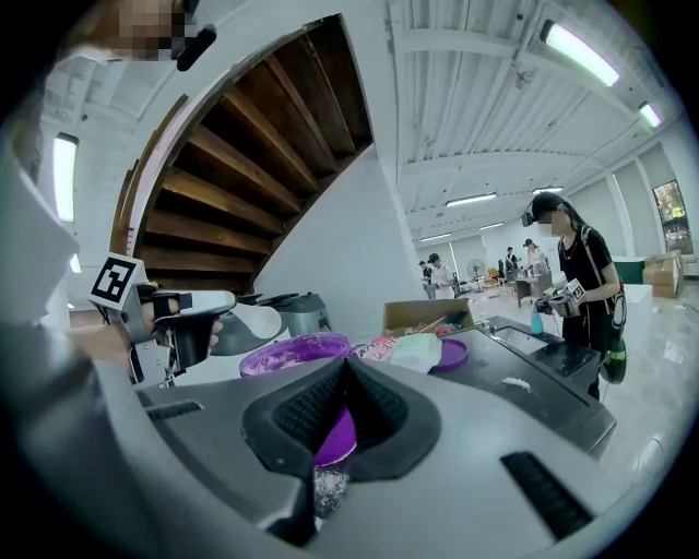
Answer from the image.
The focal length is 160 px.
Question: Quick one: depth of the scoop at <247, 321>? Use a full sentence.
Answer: The distance from the camera to the scoop at <247, 321> is 0.21 m.

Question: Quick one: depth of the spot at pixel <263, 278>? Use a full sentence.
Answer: The distance from the camera to the spot at pixel <263, 278> is 1.71 m.

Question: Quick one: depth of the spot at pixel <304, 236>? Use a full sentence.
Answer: The distance from the camera to the spot at pixel <304, 236> is 1.61 m.

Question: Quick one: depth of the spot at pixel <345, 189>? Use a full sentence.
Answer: The distance from the camera to the spot at pixel <345, 189> is 1.54 m.

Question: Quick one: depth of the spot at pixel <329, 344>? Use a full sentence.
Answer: The distance from the camera to the spot at pixel <329, 344> is 0.29 m.

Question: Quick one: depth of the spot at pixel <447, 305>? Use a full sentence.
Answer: The distance from the camera to the spot at pixel <447, 305> is 0.96 m.

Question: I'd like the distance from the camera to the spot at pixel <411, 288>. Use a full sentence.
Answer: The distance from the camera to the spot at pixel <411, 288> comes out to 1.45 m.

